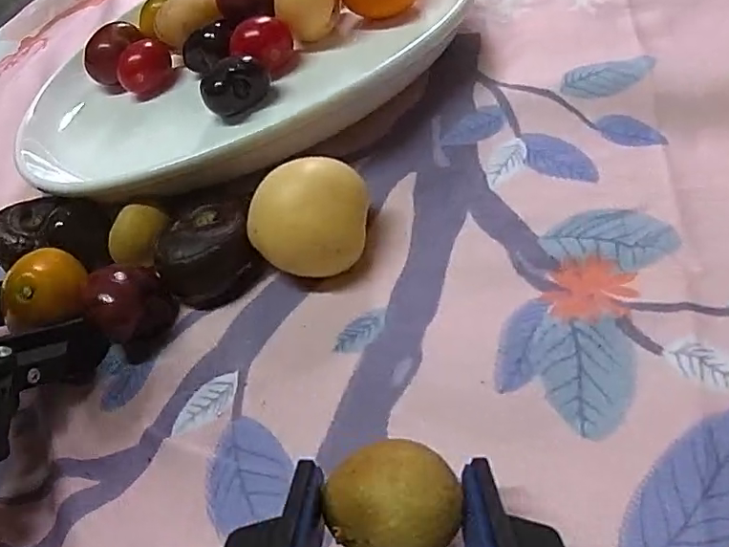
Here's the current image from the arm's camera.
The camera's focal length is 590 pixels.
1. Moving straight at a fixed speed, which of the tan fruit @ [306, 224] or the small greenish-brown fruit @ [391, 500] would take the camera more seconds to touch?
The tan fruit.
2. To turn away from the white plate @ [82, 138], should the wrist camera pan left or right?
Right.
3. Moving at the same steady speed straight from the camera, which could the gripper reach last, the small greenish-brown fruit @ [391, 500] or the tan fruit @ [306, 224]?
The tan fruit.
